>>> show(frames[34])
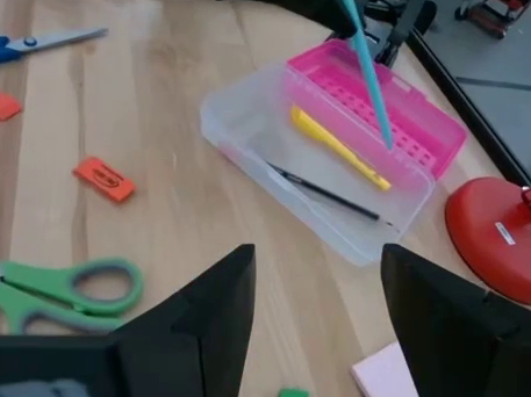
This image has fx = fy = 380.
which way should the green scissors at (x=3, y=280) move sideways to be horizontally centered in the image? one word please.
Right
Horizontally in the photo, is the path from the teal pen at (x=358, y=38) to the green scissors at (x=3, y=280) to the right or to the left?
Left
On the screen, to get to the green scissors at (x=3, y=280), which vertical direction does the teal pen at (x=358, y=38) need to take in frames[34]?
Down
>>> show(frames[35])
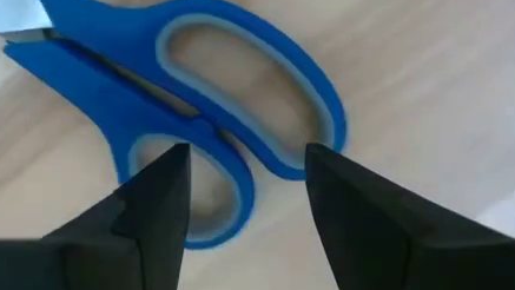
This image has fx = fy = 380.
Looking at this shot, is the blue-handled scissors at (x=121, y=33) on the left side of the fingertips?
Yes
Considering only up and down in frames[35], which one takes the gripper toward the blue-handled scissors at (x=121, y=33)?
Up
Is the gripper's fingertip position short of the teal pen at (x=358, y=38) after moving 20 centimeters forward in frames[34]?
Yes
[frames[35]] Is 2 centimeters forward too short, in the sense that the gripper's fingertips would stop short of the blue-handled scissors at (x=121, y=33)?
No
